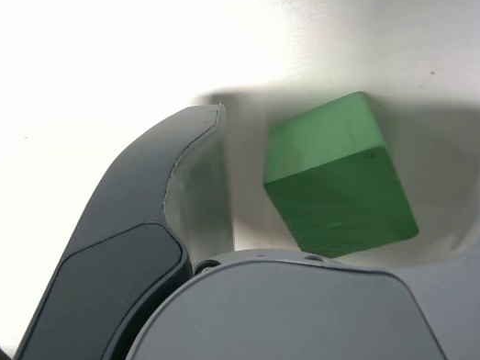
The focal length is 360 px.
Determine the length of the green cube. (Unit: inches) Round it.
2

